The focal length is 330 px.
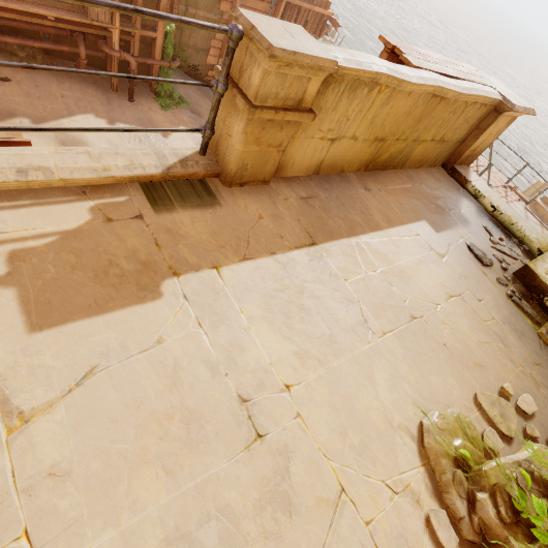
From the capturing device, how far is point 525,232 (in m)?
5.03

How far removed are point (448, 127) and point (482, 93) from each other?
48cm

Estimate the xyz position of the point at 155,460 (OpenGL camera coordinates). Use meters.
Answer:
(-0.58, -0.91, -1.53)

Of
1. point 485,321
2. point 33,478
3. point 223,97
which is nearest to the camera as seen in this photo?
point 33,478

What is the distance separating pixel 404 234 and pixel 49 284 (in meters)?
3.44

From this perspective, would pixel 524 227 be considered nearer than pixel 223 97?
No

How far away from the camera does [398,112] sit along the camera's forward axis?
375cm

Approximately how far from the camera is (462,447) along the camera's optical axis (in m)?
2.21

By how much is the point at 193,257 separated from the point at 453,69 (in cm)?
422

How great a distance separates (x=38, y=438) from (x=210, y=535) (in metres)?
0.90

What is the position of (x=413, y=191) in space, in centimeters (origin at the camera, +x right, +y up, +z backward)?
(186, 109, -461)

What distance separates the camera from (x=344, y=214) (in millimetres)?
3579

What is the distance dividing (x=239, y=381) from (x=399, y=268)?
7.07 ft

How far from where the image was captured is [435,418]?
2.30 m

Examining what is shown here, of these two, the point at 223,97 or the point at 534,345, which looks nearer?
the point at 223,97

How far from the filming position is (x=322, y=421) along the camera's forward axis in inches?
79.3

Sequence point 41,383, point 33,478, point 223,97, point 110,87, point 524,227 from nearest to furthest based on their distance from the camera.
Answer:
point 33,478, point 41,383, point 223,97, point 524,227, point 110,87

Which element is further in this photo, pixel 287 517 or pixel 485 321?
pixel 485 321

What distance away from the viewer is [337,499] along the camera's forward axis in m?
1.76

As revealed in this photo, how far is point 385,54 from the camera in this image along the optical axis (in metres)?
3.90

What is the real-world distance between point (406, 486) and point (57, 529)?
1862 millimetres

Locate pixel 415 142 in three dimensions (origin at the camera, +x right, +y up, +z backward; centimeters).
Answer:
(182, 169, -449)

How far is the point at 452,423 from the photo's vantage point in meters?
2.33
